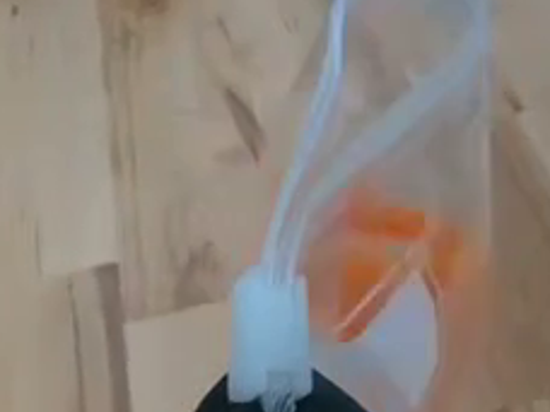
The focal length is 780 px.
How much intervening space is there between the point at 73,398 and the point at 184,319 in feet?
0.167

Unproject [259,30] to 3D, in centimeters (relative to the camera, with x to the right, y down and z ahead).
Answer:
(-0.9, -9.0, 41.0)

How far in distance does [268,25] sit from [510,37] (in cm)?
11.7

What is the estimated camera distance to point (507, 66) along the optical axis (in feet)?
1.194

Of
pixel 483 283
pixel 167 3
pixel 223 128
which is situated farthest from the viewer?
pixel 167 3

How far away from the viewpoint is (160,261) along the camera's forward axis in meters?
0.315

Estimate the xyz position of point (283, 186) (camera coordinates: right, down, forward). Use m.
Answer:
(0.003, -0.008, 0.334)

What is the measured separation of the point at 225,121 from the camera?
366 millimetres

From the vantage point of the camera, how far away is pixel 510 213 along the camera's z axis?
30.8 centimetres

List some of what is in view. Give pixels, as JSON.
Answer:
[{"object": "clear plastic bag", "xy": [389, 280]}]

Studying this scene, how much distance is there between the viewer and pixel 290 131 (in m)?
0.356

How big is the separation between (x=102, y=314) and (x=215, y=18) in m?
0.191

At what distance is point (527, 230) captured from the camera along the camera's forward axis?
301 millimetres

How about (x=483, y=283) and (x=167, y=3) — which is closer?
(x=483, y=283)

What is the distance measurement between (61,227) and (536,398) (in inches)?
7.92

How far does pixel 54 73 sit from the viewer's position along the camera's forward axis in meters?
0.410

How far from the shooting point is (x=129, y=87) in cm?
39.4
